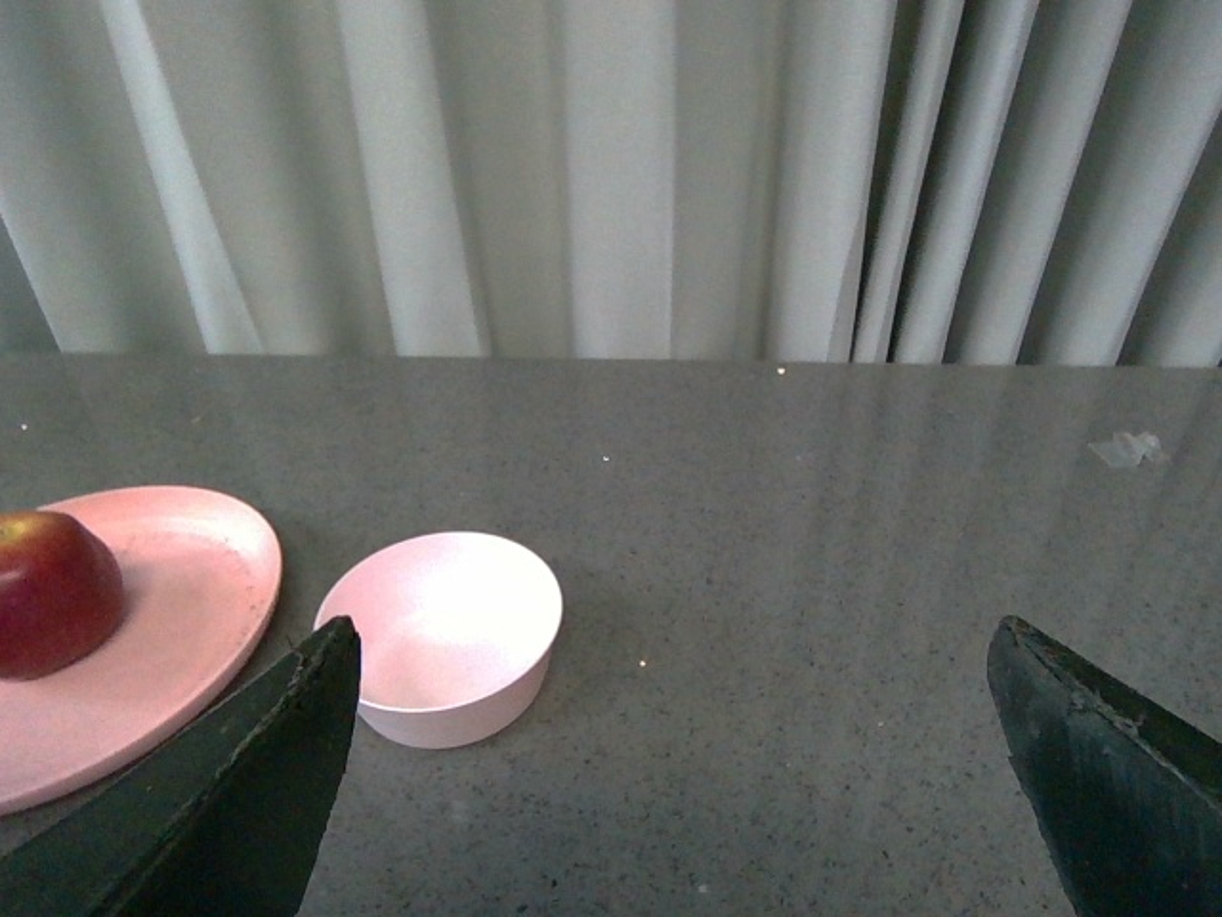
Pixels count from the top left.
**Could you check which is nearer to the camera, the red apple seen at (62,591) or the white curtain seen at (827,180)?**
The red apple.

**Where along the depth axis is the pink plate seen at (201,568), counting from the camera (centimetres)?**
Around 47.5 cm.

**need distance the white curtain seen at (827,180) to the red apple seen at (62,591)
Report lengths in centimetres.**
Around 59.1 cm.

